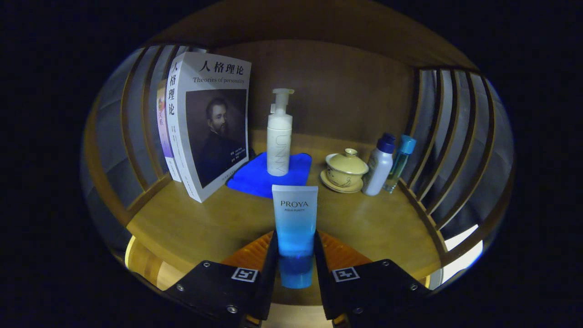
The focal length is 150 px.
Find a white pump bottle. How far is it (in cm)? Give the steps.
Location: (278, 120)
Edges: (267, 131), (291, 132)
Apparent span = √((291 - 267)² + (132 - 131)²) = 24 px
True span ≈ 3.9 cm
Depth = focal length · true span / apparent span = 150 · 3.9 / 24 = 24.4 cm
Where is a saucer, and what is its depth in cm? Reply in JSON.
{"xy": [355, 188], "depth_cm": 25.6}
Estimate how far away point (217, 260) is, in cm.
12.4
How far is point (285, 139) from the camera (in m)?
0.242
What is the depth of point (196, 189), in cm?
19.1
